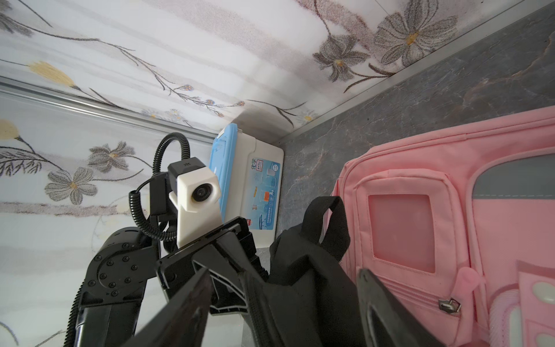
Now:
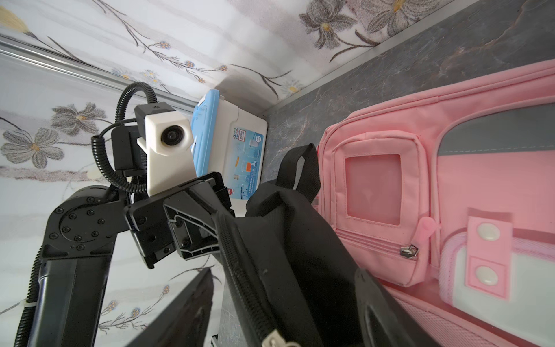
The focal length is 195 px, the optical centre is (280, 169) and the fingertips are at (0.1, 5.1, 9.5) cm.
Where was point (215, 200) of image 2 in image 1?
[241, 254]
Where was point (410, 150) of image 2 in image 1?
[440, 191]
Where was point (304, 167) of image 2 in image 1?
[331, 220]
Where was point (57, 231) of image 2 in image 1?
[95, 278]
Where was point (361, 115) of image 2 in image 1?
[382, 151]
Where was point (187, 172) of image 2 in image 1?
[213, 222]
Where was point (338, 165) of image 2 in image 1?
[360, 203]
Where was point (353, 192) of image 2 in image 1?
[379, 232]
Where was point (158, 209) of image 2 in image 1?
[187, 264]
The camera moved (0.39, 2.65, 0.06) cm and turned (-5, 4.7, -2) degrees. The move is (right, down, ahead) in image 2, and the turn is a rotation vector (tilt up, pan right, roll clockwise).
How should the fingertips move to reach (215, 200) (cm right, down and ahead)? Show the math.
Match in image 1: (241, 254)
Lens distortion: small, but non-square pixels can throw off triangulation
Estimated depth ≈ 17.8 cm
Right of the camera ≈ -5.9 cm
Down from the camera ≈ 2.6 cm
Offset = (right, down, depth) - fingertips = (-5.9, 2.6, 17.8) - (0.1, 5.1, 9.5) = (-6.0, -2.5, 8.3) cm
Between the fingers? no
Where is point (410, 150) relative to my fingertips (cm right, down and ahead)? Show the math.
Match in image 1: (440, 191)
Lens distortion: small, but non-square pixels can throw off triangulation
Estimated depth ≈ 20.4 cm
Right of the camera = (x - centre x) × depth / focal length = (410 - 280) × 20.4 / 195 = 13.6 cm
Down from the camera = (y - centre y) × depth / focal length = (150 - 169) × 20.4 / 195 = -2.0 cm
Offset = (right, down, depth) - fingertips = (13.6, -2.0, 20.4) - (0.1, 5.1, 9.5) = (13.5, -7.1, 10.9) cm
Between the fingers? no
